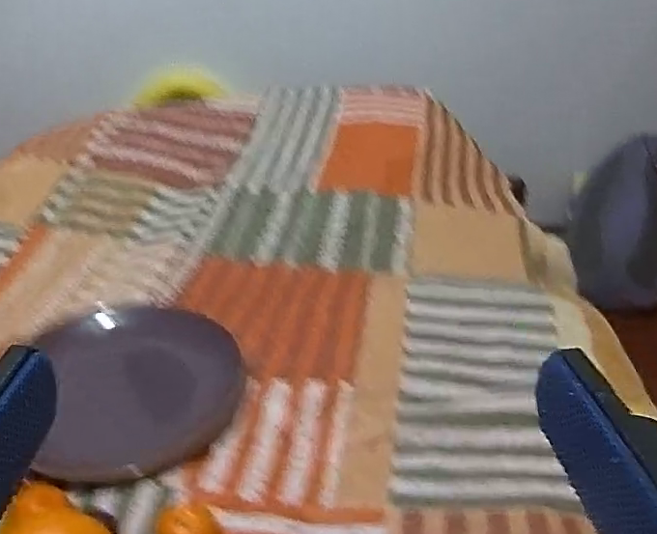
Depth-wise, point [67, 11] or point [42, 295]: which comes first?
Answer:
Point [42, 295].
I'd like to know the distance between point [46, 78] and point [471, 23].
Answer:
3.8 feet.
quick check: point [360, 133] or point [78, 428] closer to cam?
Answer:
Point [78, 428].
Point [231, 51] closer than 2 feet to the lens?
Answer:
No.
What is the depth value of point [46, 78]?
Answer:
4.8 feet.
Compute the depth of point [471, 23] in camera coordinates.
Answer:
4.6 feet.
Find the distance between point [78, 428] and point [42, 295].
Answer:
0.7 feet.
